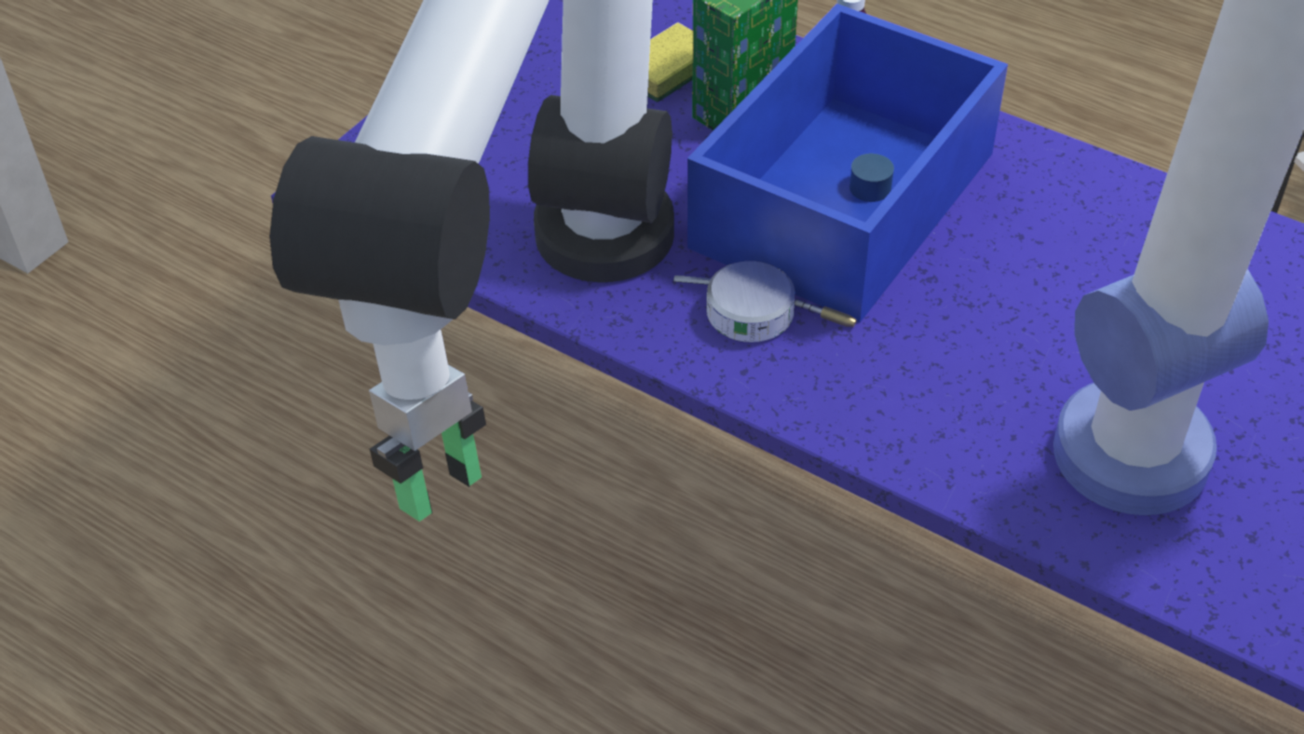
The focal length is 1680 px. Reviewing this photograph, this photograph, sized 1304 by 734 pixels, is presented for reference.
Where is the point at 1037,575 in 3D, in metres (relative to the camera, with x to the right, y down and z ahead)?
(0.335, 0.181, 1.465)

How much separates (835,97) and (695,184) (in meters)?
0.302

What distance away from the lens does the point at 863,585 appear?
2284 millimetres

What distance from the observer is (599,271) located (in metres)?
1.677

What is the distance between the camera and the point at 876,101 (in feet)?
6.070

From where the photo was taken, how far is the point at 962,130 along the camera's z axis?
168.7 cm

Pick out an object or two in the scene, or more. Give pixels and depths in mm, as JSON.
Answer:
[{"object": "plug", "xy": [828, 314], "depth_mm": 1645}]

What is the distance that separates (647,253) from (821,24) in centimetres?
32.5

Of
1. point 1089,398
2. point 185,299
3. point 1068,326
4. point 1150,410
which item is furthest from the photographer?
point 185,299

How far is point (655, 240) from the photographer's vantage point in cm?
168.4

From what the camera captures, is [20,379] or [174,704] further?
[20,379]

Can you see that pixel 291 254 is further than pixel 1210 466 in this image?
No

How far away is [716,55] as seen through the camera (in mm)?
1773

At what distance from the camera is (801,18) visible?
3160mm

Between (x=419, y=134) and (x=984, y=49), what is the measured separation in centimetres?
212.1

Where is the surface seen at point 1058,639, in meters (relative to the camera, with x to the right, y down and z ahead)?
(0.536, 0.359, 2.221)

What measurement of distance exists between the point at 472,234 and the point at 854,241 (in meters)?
0.520

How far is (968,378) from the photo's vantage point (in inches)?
62.92
